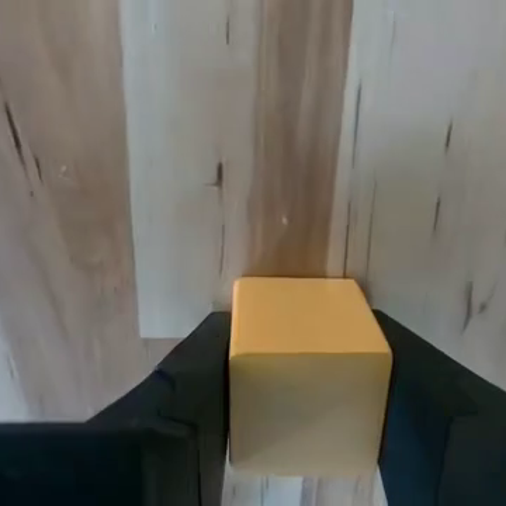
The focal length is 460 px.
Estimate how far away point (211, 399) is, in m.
0.071
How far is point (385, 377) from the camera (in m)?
0.083
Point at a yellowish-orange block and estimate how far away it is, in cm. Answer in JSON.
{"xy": [311, 360], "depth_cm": 8.2}
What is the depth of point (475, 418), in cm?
6.1
